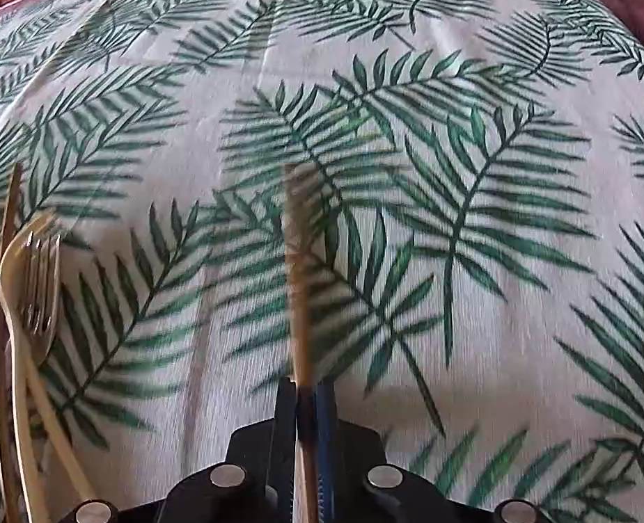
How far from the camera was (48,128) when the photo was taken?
225 mm

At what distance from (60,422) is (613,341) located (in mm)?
203

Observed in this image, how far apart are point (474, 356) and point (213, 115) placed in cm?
16.7

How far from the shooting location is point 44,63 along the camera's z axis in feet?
0.946

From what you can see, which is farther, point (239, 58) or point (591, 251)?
point (239, 58)

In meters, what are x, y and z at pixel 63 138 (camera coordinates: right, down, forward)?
(-0.153, -0.076, 0.215)

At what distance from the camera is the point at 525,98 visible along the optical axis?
202mm

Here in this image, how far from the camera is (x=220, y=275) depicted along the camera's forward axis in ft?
0.507

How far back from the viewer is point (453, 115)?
19.3 cm

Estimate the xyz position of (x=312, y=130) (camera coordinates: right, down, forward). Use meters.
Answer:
(-0.004, -0.061, 0.193)

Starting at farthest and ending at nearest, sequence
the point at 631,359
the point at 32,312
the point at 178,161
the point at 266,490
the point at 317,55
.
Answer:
1. the point at 317,55
2. the point at 178,161
3. the point at 32,312
4. the point at 631,359
5. the point at 266,490

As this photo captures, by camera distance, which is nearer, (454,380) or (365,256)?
(454,380)

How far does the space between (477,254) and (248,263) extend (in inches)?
3.31

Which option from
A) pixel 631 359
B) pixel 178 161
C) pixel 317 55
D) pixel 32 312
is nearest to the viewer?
pixel 631 359

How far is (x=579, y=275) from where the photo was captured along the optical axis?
0.144m

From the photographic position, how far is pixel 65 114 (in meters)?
0.231

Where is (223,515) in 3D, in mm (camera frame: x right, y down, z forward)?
(-18, 46, 67)

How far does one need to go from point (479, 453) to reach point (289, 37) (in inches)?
9.84

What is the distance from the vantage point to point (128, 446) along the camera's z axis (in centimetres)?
12.1

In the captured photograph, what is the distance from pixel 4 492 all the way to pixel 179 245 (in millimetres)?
119

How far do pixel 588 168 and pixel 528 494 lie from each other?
14.8 centimetres

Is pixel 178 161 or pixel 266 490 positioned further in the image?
pixel 178 161

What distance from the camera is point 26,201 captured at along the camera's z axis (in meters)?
0.190
